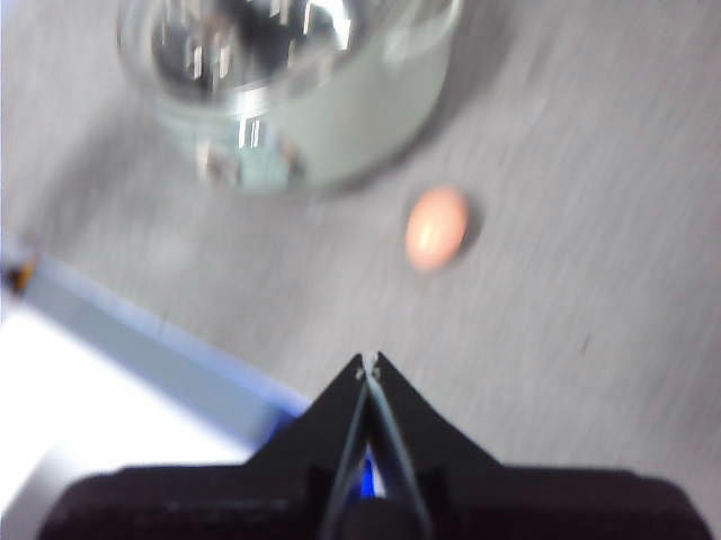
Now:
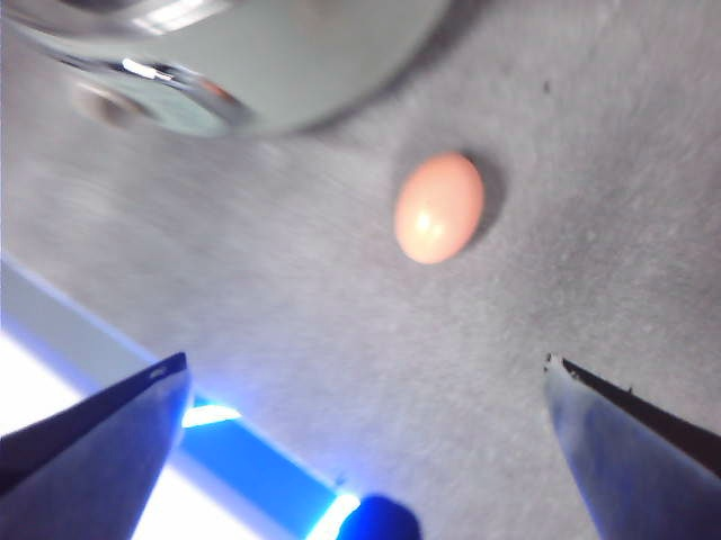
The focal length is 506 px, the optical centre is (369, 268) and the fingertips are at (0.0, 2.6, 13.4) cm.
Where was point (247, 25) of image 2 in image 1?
[325, 103]
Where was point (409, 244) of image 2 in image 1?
[417, 251]
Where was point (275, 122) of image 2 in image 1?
[328, 173]
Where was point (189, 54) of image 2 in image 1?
[286, 124]
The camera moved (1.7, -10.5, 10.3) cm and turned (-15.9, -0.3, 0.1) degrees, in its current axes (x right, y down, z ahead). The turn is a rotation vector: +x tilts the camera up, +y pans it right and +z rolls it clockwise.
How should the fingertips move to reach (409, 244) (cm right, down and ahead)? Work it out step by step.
In image 1: (417, 251)
Lens distortion: small
Without the rotation = (417, 251) rotated by (15.9, 0.3, -0.1) degrees = (422, 105)
Disparity in y = 105 − 244 = -139 px
Pixels from centre = 105 − 268 = -163 px
Depth = (focal length × move down − pixels from centre × move ahead) / disparity = (506 × (-10.5) − (-163) × 10.3) / (-139) = (-5313 − (-1678.9)) / (-139) = -3634.1 / (-139) = 26.1 cm
Right of the camera = (x − centre x) × depth / focal length = (409 − 369) × 26.1 / 506 = 2.1 cm
Down from the camera = (y − centre y) × depth / focal length = (244 − 268) × 26.1 / 506 = -1.2 cm
From the fingertips = (right, down, depth) − fingertips = (2.1, -1.2, 26.1) − (0.0, 2.6, 13.4) = (2.1, -3.8, 12.7) cm
Would closing now pinch that exact spot? no
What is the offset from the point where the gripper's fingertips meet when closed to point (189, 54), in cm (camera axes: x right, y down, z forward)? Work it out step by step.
In image 1: (286, 124)
Lens distortion: small
Without the rotation = (286, 124) rotated by (15.9, 0.3, -0.1) degrees = (278, -45)
Disparity in y = -45 − 54 = -99 px
Pixels from centre = -45 − 268 = -313 px
Depth = (focal length × move down − pixels from centre × move ahead) / disparity = (506 × (-10.5) − (-313) × 10.3) / (-99) = (-5313 − (-3223.9)) / (-99) = -2089.1 / (-99) = 21.1 cm
Right of the camera = (x − centre x) × depth / focal length = (189 − 369) × 21.1 / 506 = -7.5 cm
Down from the camera = (y − centre y) × depth / focal length = (54 − 268) × 21.1 / 506 = -8.9 cm
From the fingertips = (right, down, depth) − fingertips = (-7.5, -8.9, 21.1) − (0.0, 2.6, 13.4) = (-7.5, -11.5, 7.7) cm
Would closing now pinch that exact spot? no
